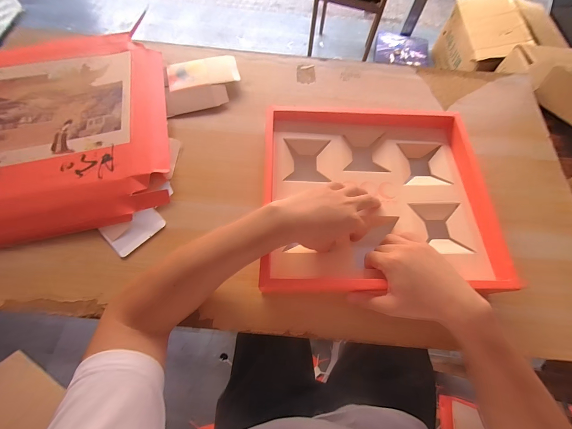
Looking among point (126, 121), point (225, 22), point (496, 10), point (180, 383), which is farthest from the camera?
point (225, 22)

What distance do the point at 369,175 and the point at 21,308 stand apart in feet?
1.83

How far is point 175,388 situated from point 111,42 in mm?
1075

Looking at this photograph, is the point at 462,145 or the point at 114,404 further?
the point at 462,145

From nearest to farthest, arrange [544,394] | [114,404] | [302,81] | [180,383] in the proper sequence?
[114,404]
[544,394]
[302,81]
[180,383]

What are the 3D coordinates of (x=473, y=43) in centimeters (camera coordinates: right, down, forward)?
(101.7, -93.0, 137.3)

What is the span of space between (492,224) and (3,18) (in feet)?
8.73

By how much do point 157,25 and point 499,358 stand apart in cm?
236.1

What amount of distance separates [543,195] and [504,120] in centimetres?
17.4

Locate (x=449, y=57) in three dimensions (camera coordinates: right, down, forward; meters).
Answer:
(1.008, -0.964, 1.555)

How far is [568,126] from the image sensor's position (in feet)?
1.64

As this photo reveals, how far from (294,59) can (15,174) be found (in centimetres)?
59.3

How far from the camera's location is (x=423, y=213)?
419 millimetres

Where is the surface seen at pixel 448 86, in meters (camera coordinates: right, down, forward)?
(0.369, -0.291, 0.575)

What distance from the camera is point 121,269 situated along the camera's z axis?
1.329ft

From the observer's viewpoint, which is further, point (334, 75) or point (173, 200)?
point (334, 75)

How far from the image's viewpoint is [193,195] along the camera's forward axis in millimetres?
447

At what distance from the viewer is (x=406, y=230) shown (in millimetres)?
393

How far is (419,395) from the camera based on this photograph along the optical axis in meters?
0.50

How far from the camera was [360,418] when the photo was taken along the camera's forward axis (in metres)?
0.44

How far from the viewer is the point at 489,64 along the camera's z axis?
130.3 centimetres

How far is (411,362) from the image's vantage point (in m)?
0.52

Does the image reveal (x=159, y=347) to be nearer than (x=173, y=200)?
Yes
